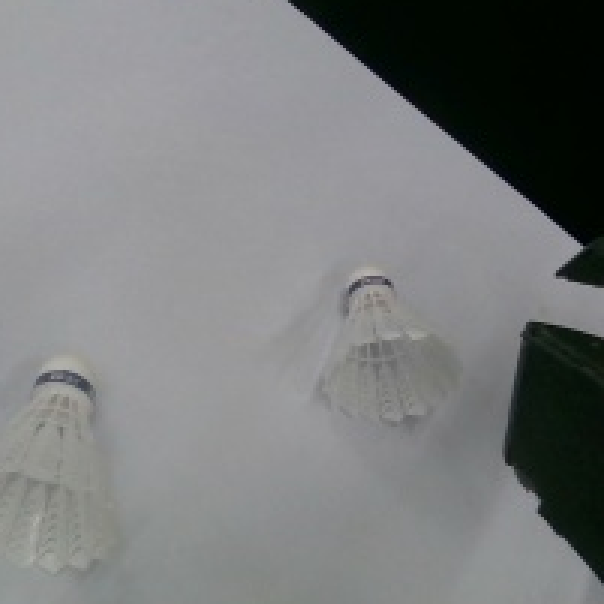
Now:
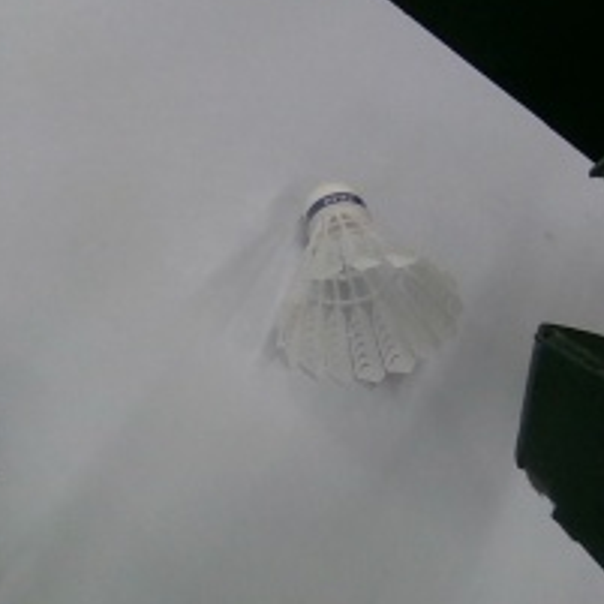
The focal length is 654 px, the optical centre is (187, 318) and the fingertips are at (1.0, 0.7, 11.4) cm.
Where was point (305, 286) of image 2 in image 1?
[344, 348]
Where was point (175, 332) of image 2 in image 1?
[247, 377]
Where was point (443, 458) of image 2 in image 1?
[445, 482]
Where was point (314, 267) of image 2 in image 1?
[352, 334]
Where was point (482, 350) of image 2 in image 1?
[480, 398]
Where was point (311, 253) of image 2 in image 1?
[349, 322]
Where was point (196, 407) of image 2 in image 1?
[262, 434]
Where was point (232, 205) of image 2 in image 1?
[290, 281]
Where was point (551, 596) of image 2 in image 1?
[526, 593]
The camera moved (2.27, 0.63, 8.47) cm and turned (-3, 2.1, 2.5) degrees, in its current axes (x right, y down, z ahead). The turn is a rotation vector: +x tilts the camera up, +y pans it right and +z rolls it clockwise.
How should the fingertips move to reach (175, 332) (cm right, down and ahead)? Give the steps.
Match in image 1: (247, 377)
Lens distortion: small
Corrected for the turn = (247, 377) rotated by (3, -2.1, -2.5) degrees = (224, 340)
Shift in x = 224 − 175 = 49 px
Pixels from centre = 224 − 187 = 37 px
Depth = (focal length × move right − pixels from centre × move ahead) / shift = (654 × 2.27 − 37 × 8.47) / 49 = (1484.58 − 313.39) / 49 = 1171.19 / 49 = 23.9 cm
Right of the camera = (x − centre x) × depth / focal length = (175 − 187) × 23.9 / 654 = -0.4 cm
Down from the camera = (y − centre y) × depth / focal length = (332 − 318) × 23.9 / 654 = 0.5 cm
Offset = (right, down, depth) − fingertips = (-0.4, 0.5, 23.9) − (1.0, 0.7, 11.4) = (-1.4, -0.2, 12.5) cm
Would the fingertips close on that exact spot? no
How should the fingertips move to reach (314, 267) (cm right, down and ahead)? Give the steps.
Match in image 1: (352, 334)
Lens distortion: small
Corrected for the turn = (352, 334) rotated by (3, -2.1, -2.5) degrees = (327, 293)
Shift in y = 293 − 267 = 26 px
Pixels from centre = 293 − 318 = -25 px
Depth = (focal length × move down − pixels from centre × move ahead) / shift = (654 × 0.63 − (-25) × 8.47) / 26 = (412.02 − (-211.75)) / 26 = 623.77 / 26 = 24.0 cm
Right of the camera = (x − centre x) × depth / focal length = (314 − 187) × 24.0 / 654 = 4.7 cm
Down from the camera = (y − centre y) × depth / focal length = (267 − 318) × 24.0 / 654 = -1.9 cm
Offset = (right, down, depth) − fingertips = (4.7, -1.9, 24.0) − (1.0, 0.7, 11.4) = (3.7, -2.6, 12.6) cm
Would the fingertips close on that exact spot? no
